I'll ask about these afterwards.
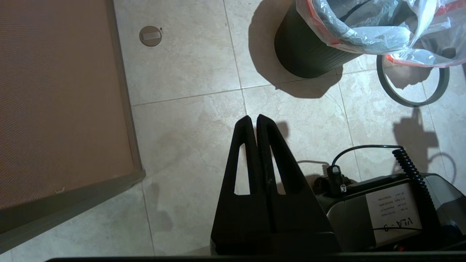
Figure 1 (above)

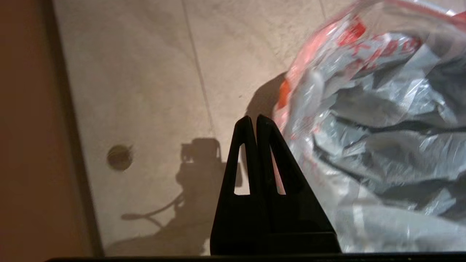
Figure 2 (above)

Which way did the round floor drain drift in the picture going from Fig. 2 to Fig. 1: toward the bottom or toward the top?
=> toward the top
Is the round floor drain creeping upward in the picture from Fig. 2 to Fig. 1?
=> yes
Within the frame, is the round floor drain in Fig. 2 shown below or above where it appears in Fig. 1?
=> below
